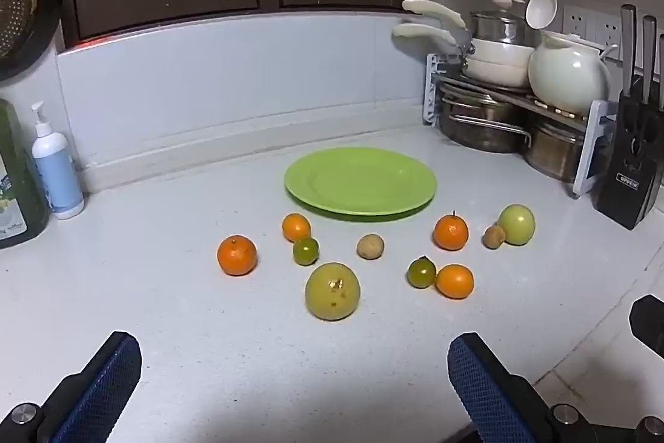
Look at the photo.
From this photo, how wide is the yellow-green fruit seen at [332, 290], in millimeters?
47mm
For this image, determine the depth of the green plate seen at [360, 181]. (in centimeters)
54.5cm
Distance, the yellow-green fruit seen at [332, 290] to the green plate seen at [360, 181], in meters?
0.279m
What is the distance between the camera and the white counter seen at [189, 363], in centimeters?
28.8cm
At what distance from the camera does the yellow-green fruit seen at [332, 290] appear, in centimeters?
30.3cm
